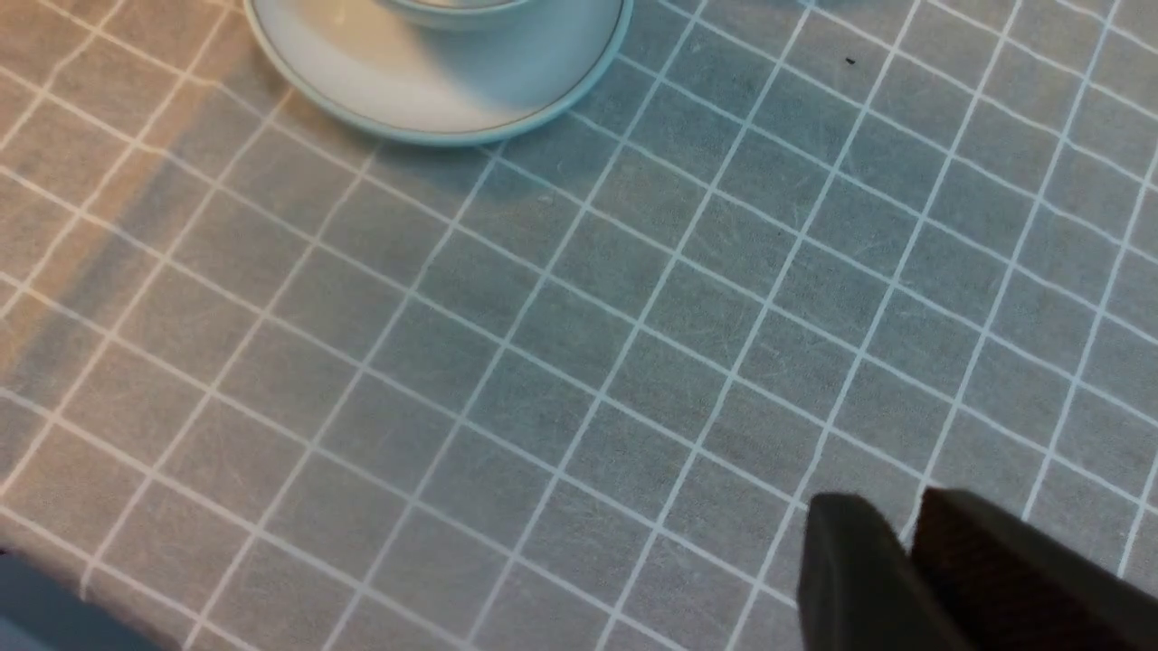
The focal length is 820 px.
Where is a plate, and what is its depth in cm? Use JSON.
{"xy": [434, 105], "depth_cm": 37.8}
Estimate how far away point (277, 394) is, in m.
0.351
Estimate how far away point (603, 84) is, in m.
0.405
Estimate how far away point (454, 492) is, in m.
0.351
